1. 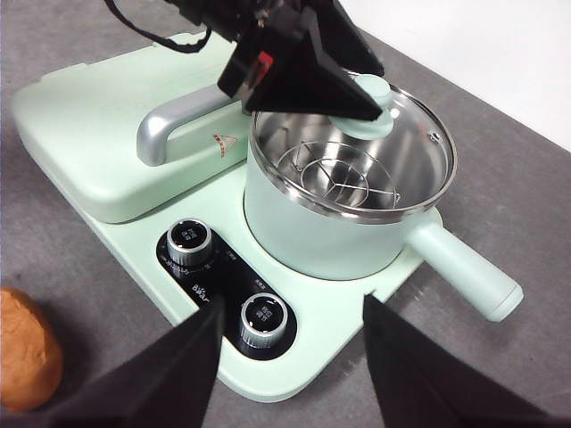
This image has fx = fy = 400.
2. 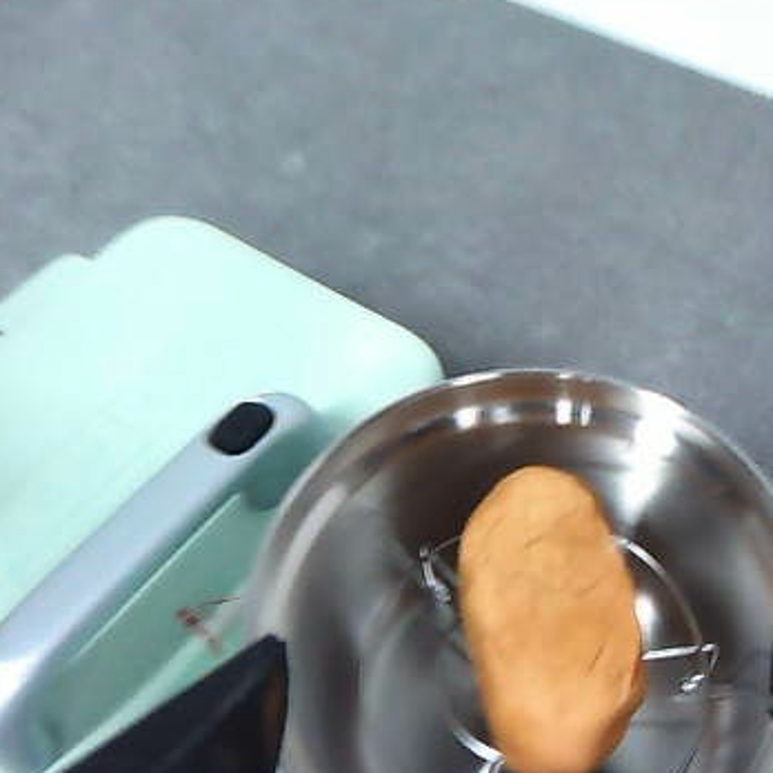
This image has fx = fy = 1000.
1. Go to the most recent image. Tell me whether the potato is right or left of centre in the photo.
right
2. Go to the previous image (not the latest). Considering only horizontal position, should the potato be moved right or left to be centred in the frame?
right
